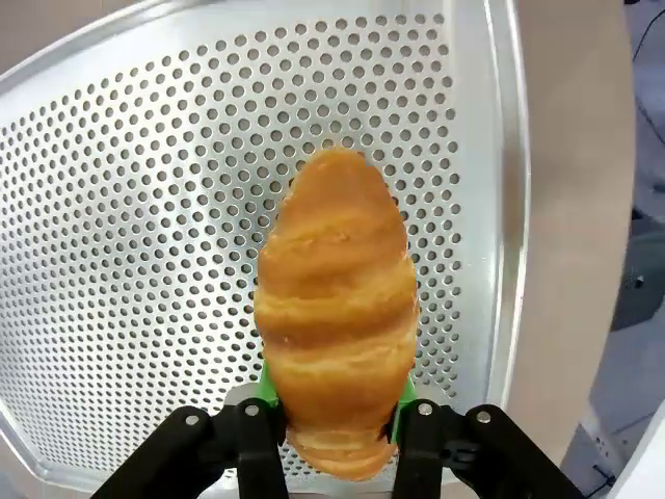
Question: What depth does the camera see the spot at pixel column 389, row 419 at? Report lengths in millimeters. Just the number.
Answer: 113

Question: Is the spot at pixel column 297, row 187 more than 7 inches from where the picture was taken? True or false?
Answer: False

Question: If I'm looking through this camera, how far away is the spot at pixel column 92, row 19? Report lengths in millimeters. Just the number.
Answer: 122

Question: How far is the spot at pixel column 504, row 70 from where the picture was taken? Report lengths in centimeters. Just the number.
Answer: 13.4

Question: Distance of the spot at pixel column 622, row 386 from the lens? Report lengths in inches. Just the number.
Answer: 53.9

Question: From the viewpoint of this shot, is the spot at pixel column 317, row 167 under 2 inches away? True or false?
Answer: False

